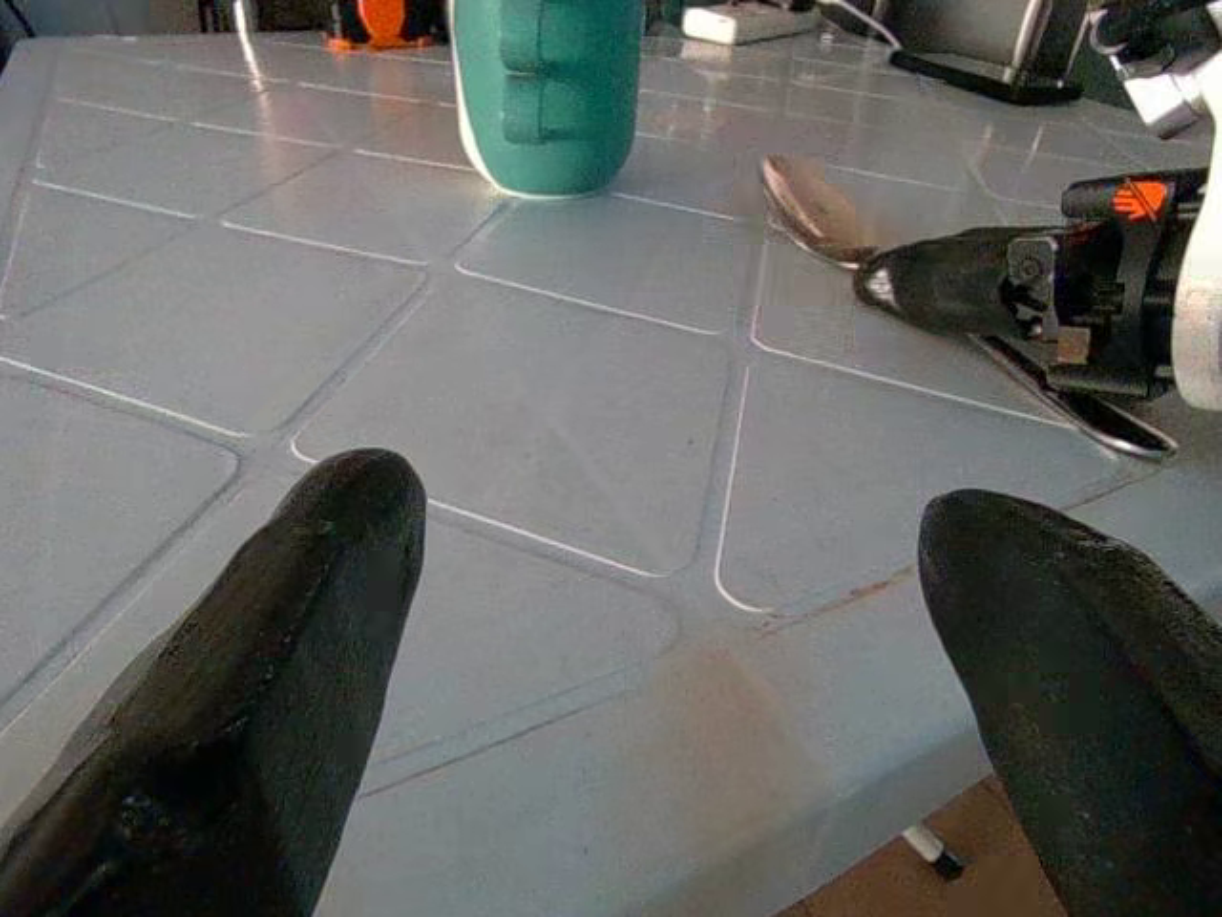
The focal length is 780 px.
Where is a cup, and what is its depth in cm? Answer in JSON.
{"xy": [545, 67], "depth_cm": 29.1}
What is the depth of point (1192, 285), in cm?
18.0
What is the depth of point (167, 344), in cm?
22.8
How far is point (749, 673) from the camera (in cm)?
14.6
